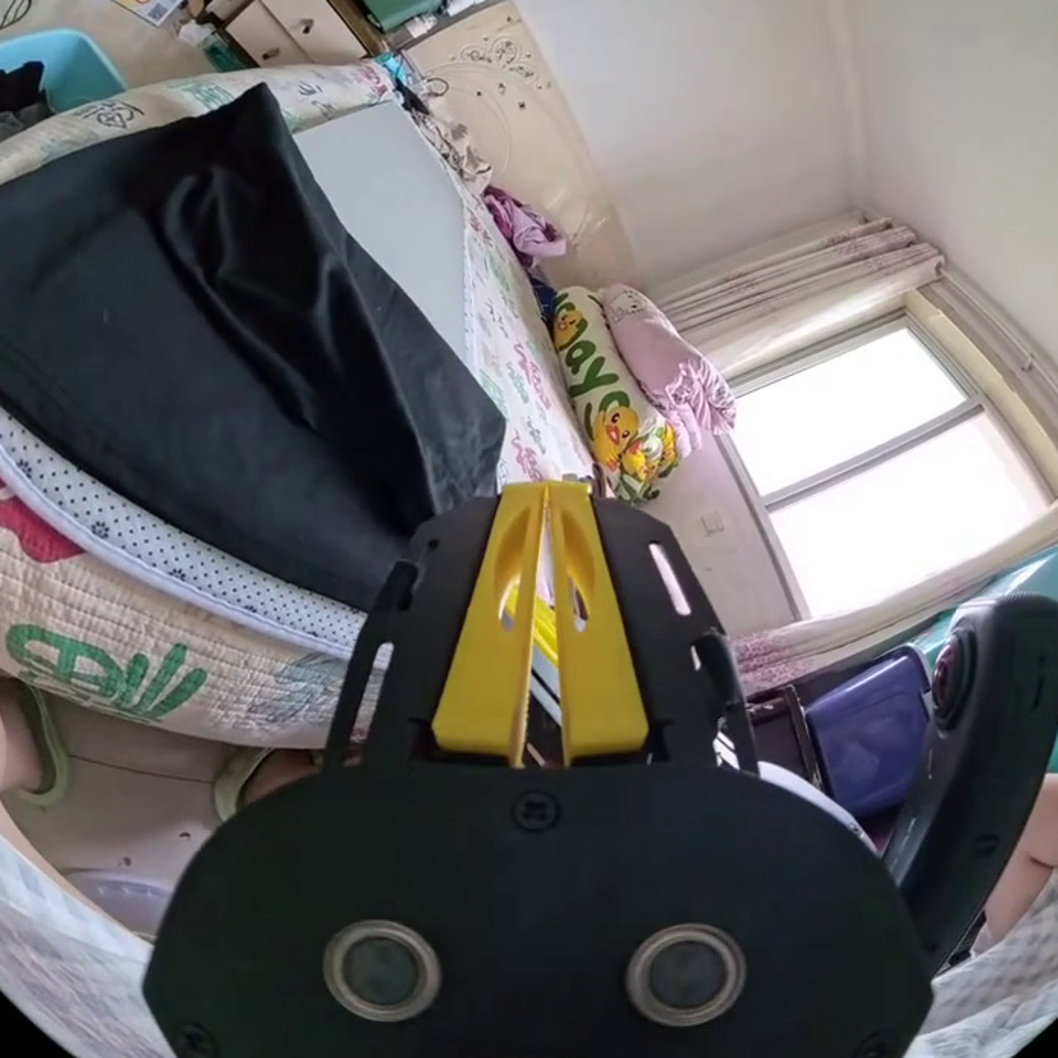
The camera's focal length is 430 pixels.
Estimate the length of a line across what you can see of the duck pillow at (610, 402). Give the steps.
True size ≈ 94.1 cm
Edges: (556, 304), (657, 487)
Apparent size = √((657 − 556)² + (487 − 304)²) = 209 px
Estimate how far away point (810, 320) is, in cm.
192.9
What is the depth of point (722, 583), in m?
1.622
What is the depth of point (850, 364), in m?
2.040
